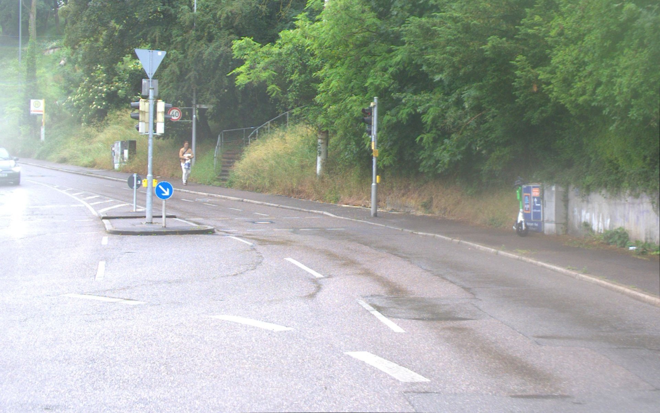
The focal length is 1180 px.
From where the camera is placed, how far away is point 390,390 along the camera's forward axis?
8.78 meters

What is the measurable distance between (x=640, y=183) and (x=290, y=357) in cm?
1354

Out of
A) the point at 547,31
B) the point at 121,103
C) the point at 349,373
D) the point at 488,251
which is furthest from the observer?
the point at 121,103

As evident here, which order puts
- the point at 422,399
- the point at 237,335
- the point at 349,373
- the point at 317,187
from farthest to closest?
1. the point at 317,187
2. the point at 237,335
3. the point at 349,373
4. the point at 422,399

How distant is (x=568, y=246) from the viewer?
75.6 ft

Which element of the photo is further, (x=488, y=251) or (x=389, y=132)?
(x=389, y=132)

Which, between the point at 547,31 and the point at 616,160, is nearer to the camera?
the point at 547,31

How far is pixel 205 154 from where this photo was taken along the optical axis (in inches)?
1860

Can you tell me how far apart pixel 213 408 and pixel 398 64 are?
25935mm

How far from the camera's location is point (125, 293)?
15424 millimetres

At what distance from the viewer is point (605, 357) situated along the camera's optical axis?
10488 mm

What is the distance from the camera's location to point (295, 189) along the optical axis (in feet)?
138

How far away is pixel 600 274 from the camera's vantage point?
17.3 metres

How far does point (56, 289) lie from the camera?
15.8 meters

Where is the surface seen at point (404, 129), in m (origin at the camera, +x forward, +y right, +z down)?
(33.58, 2.17, -2.07)

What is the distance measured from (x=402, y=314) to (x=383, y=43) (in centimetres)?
2166

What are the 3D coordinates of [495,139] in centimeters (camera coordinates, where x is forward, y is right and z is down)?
(3100, 441, -163)

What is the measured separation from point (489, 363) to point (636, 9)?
8.99 metres

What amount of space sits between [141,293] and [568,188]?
12.8 metres

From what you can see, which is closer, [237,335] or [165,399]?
[165,399]

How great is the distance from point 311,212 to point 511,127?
981 cm

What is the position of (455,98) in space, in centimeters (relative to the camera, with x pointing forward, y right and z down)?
(3058, 332, -267)

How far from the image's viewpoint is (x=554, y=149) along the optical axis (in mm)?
26365
